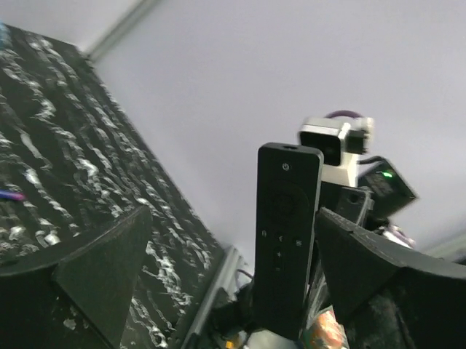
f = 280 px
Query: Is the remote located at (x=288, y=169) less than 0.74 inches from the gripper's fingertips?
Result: No.
